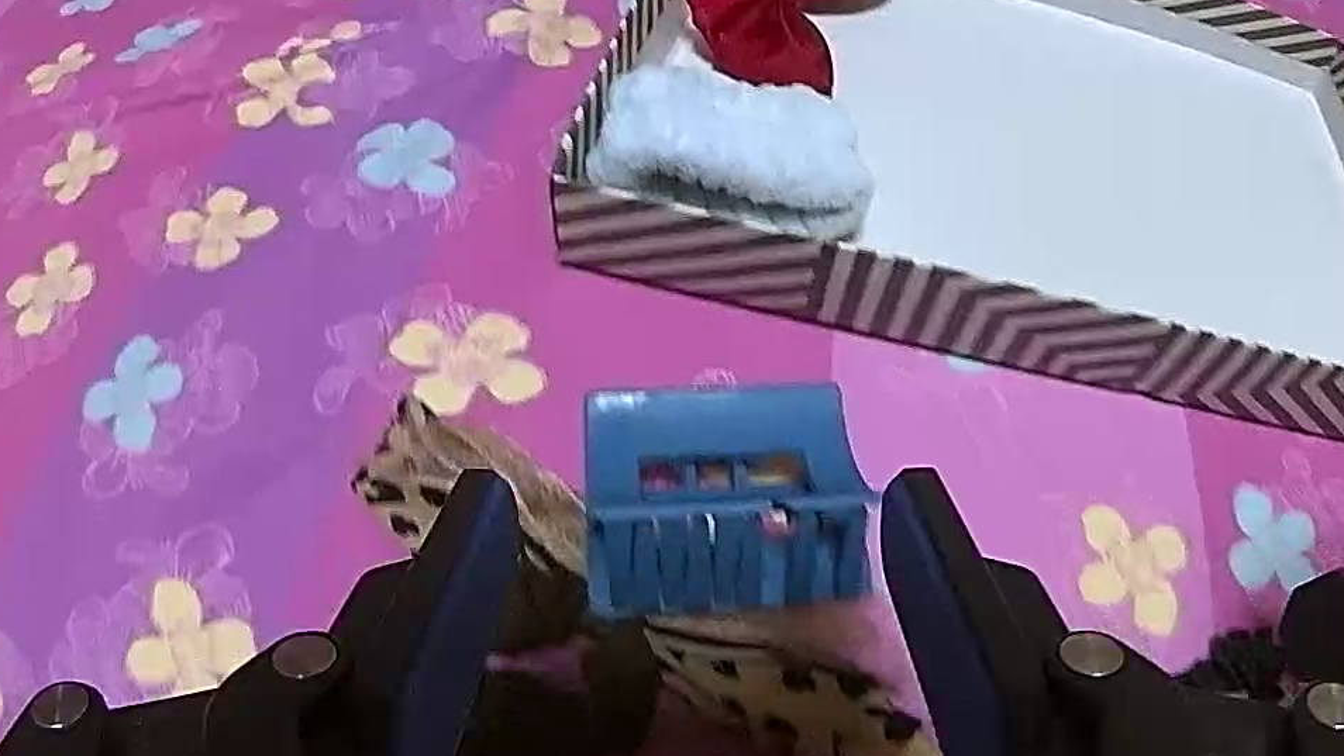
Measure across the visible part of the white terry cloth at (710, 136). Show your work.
Real size ≈ 8.3 cm
Edge pixels: (608, 110), (872, 179)
Size in the image = √((872 - 608)² + (179 - 110)²) = 273 px
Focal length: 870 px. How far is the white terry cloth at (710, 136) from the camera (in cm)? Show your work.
Distance from the camera = focal length · real size / size in the image = 870 · 8.3 / 273 = 26.5 cm
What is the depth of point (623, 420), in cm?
19.8
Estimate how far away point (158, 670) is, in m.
0.17
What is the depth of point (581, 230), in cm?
25.1
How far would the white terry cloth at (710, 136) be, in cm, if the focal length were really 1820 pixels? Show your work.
Distance from the camera = focal length · real size / size in the image = 1820 · 8.3 / 273 = 55.3 cm
